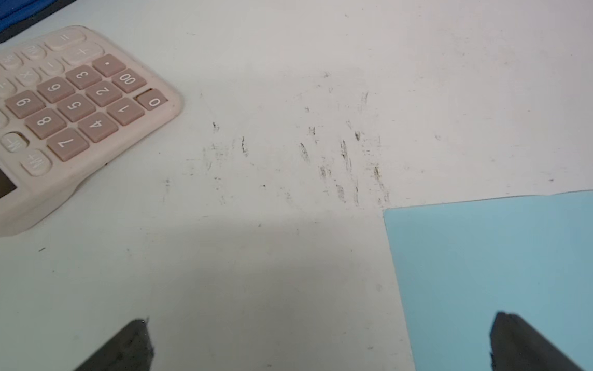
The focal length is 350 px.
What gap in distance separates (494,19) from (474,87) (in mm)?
92

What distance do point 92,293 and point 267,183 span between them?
0.322 feet

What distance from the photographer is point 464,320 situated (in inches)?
6.84

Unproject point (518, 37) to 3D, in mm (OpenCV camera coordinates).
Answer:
(195, -121, 275)

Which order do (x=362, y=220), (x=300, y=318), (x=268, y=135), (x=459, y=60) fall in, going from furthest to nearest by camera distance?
(x=459, y=60), (x=268, y=135), (x=362, y=220), (x=300, y=318)

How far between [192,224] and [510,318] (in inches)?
6.18

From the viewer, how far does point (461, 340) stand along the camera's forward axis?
170 millimetres

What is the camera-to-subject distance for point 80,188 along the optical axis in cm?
21.3

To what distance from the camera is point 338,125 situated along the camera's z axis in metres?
0.232

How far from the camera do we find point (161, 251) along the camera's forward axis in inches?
7.66

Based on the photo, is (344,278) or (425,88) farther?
(425,88)

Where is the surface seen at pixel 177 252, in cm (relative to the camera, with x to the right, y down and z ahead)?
(-6.1, 3.1, 19.4)

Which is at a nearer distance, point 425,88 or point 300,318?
point 300,318

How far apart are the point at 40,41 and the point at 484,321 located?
0.329m

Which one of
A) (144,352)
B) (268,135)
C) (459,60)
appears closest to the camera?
(144,352)

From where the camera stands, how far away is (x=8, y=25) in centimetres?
27.5

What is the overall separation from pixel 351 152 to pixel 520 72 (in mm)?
159

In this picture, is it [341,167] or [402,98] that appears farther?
[402,98]

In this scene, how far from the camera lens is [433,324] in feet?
0.570

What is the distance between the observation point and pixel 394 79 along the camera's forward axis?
9.93 inches

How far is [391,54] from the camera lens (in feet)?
0.869

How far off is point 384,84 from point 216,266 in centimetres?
16.4

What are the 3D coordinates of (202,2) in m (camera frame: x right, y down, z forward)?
(-0.082, -0.152, 0.299)
